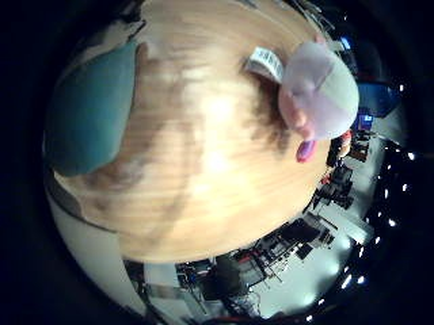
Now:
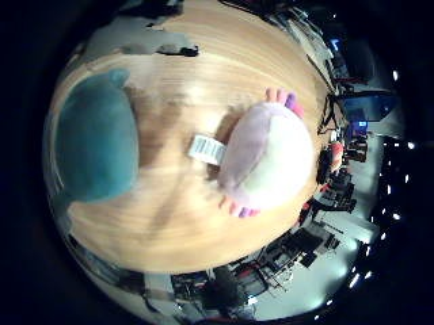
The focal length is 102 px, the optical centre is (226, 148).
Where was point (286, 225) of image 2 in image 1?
[305, 202]
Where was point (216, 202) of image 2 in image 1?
[261, 145]
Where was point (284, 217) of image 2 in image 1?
[306, 190]
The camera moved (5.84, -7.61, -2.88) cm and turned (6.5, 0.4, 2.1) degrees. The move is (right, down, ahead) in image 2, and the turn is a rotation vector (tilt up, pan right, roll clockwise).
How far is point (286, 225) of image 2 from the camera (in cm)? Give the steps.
Same point in image 1: (305, 202)
Lens distortion: too large to triangulate
Estimated depth ≈ 28.7 cm
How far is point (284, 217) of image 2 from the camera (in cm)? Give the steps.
Same point in image 1: (306, 190)
Lens distortion: too large to triangulate
Estimated depth ≈ 25.7 cm
